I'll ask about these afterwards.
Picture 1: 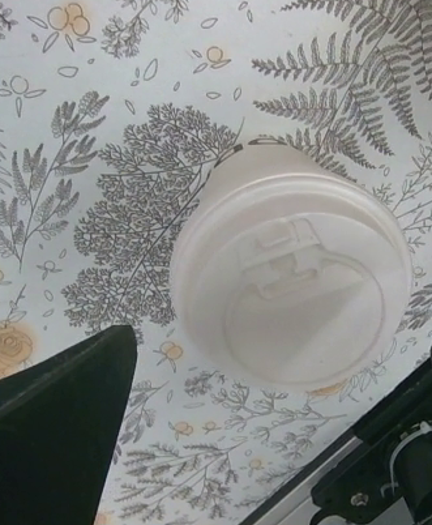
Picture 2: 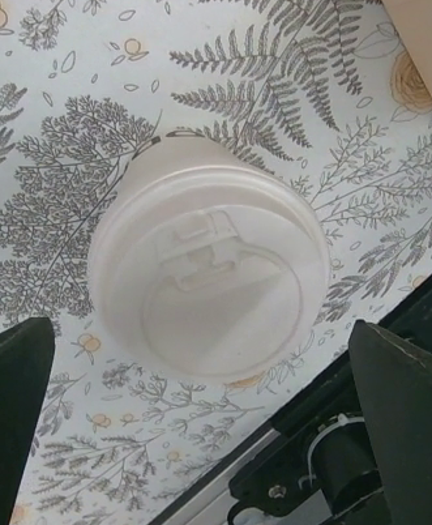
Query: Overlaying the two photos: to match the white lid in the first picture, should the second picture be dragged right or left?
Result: right
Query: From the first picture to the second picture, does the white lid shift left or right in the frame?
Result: left
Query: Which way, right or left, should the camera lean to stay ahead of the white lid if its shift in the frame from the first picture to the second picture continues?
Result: left
